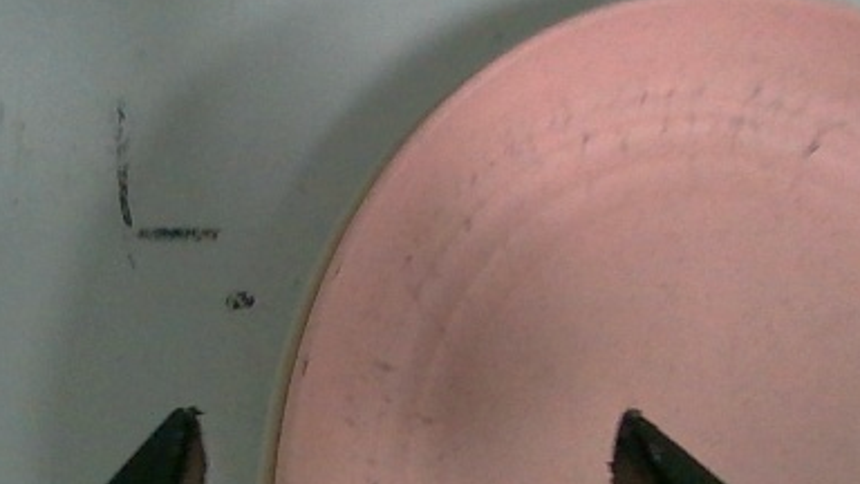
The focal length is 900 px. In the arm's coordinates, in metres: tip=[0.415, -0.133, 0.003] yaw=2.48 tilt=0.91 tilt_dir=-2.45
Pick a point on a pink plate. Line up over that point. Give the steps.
Pink plate: at (728, 213)
Going straight down, the gripper lands at: (269, 461)
Error right in the picture: about 0.110 m
Error up in the picture: about 0.062 m
Picture right, in the arm's axes = (cos(yaw), sin(yaw)) = (cos(2.48), sin(2.48)) = (-0.789, 0.614)
Picture up, in the arm's axes = (-sin(yaw), cos(yaw)) = (-0.614, -0.789)
Move = error right * picture right + error up * picture up = 0.110 * (-0.789, 0.614) + 0.062 * (-0.614, -0.789) = (-0.125, 0.019) m
Target = tip + move = (0.415, -0.133) + (-0.125, 0.019) = (0.290, -0.114) m
Length of the move = sqrt((-0.125)^2 + 0.019^2) = 0.126 m
Lined up before the move (within 0.02 m)? 0.126 >= 0.02, so no
